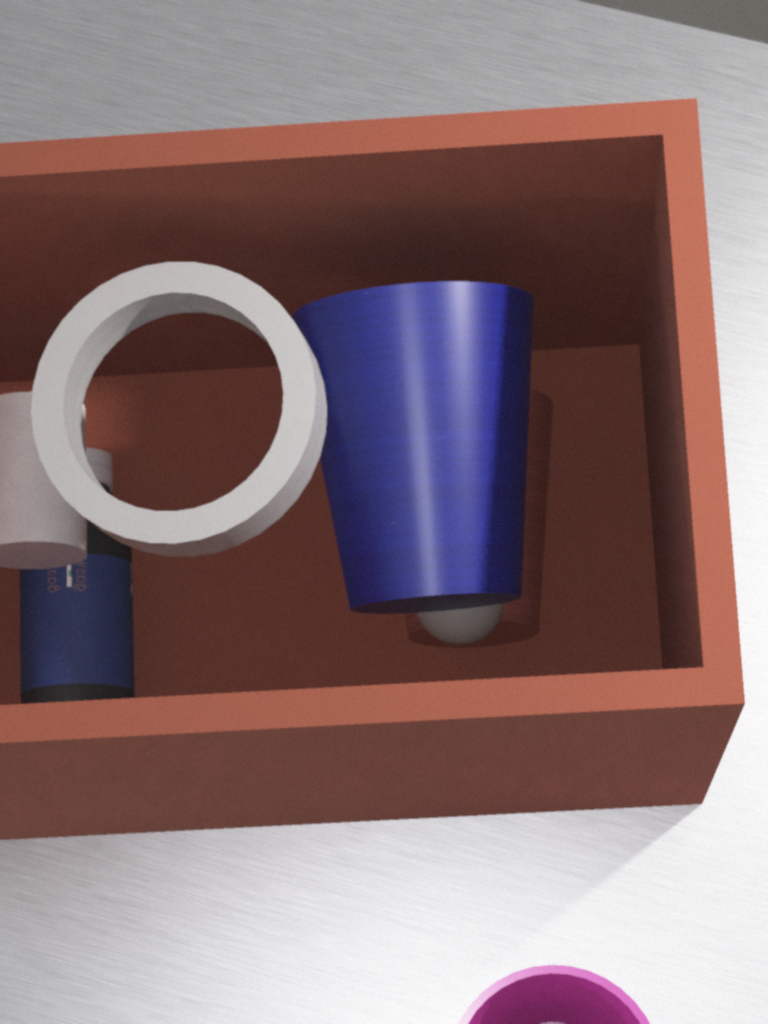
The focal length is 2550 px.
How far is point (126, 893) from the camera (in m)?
1.00
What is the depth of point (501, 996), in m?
0.89
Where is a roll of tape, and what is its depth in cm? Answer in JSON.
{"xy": [109, 326], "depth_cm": 87.6}
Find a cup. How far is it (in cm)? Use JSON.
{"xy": [425, 440], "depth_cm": 86.1}
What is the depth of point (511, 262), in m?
0.94
